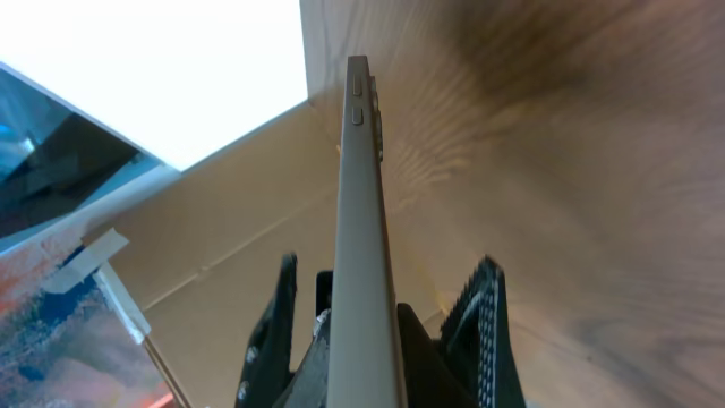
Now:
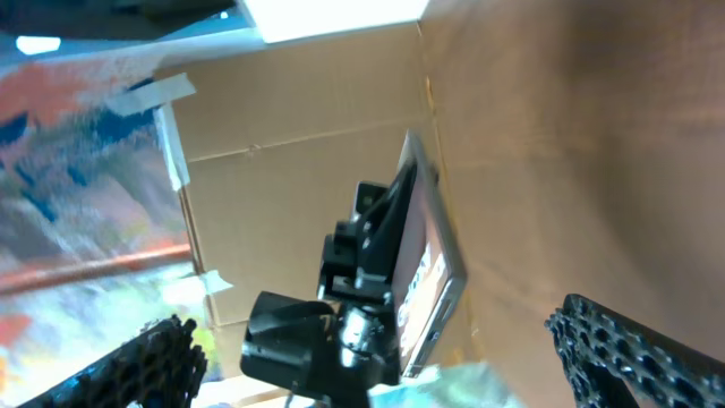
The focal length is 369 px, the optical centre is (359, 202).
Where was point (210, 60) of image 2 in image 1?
[133, 208]
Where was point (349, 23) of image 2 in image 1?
[248, 126]
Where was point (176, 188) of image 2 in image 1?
[139, 341]
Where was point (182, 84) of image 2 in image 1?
[114, 239]
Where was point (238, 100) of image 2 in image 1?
[172, 232]
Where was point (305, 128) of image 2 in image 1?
[244, 233]
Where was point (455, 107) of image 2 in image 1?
hidden
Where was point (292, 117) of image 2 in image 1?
[228, 227]
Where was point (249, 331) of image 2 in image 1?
out of view
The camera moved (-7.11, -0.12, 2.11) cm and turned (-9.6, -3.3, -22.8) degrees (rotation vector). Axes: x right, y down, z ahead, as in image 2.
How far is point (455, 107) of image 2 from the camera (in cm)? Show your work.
Same point in image 1: hidden, so can't triangulate
Depth by eye: about 69.2 cm
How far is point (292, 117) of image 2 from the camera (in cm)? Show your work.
Same point in image 1: (228, 227)
Lens distortion: small
With the camera's turn undone = (228, 227) rotated by (9.6, 3.3, 22.8) degrees = (262, 118)
Parallax in x = 262 - 292 = -30 px
Pixels from centre = 262 - 359 = -97 px
Depth = (focal length * move right - pixels from centre * move ahead) / parallax = (369 * (-7.11) - (-97) * 2.11) / (-30) = (-2623.59 - (-204.67)) / (-30) = -2418.92 / (-30) = 80.6 cm
